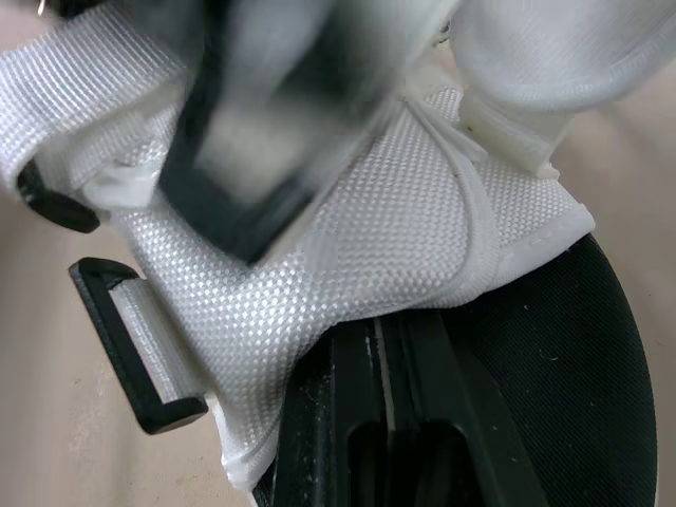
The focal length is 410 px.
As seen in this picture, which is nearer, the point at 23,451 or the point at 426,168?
the point at 426,168

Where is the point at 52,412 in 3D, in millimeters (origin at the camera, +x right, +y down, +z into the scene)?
(-94, 52, 133)

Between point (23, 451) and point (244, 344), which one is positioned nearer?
point (244, 344)

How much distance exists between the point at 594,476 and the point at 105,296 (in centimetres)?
10.0

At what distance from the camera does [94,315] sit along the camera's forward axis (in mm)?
73

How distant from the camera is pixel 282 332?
0.066 meters

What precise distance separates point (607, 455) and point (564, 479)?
1.0 cm

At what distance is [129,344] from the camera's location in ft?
0.236

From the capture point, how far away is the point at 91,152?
71mm

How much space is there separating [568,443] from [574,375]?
14mm

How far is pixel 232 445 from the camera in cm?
7.5

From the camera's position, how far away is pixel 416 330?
0.210ft

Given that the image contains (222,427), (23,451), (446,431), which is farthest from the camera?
(23,451)

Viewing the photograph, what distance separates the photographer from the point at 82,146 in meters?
0.070

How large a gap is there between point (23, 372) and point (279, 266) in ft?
0.435

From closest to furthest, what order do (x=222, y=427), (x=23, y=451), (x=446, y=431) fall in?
(x=446, y=431) → (x=222, y=427) → (x=23, y=451)

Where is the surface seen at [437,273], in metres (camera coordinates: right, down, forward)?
(0.016, 0.003, 0.069)

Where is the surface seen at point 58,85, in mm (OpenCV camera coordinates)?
(-46, -27, 66)

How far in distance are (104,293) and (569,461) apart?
96mm

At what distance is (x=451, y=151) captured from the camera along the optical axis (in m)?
0.083

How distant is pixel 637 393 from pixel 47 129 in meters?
0.123

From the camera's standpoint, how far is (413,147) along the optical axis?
0.261ft
